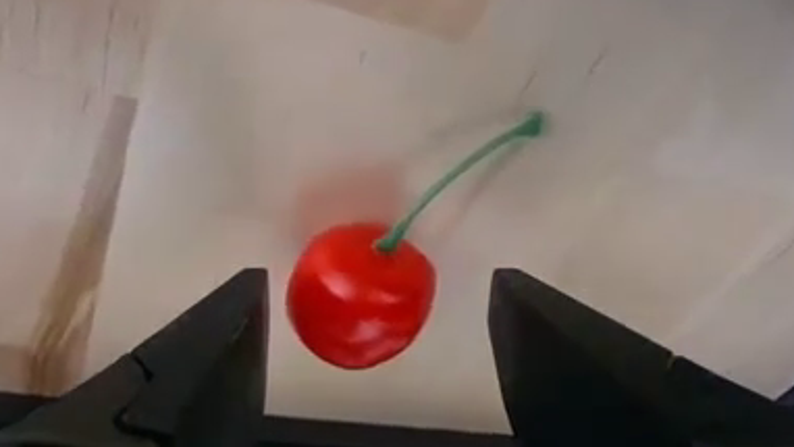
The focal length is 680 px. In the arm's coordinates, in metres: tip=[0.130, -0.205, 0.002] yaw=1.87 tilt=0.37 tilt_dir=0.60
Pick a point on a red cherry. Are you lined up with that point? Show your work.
Red cherry: at (360, 285)
Going straight down, the gripper lands at: (388, 286)
Offset right in the image ≈ -0.005 m
Offset up in the image ≈ 0.001 m
Image right, in the arm's axes = (cos(yaw), sin(yaw)) = (cos(1.87), sin(1.87)) = (-0.295, 0.956)
Image up, in the arm's axes = (-sin(yaw), cos(yaw)) = (-0.956, -0.295)
Move = offset right × image right + offset up × image up = -0.005 × (-0.295, 0.956) + 0.001 × (-0.956, -0.295) = (0.001, -0.005) m
Target = tip + move = (0.130, -0.205) + (0.001, -0.005) = (0.131, -0.210) m
Distance to move = √(0.001² + (-0.005)²) = 0.005 m
Lined up (within 0.02 m)? 0.005 < 0.02, so yes
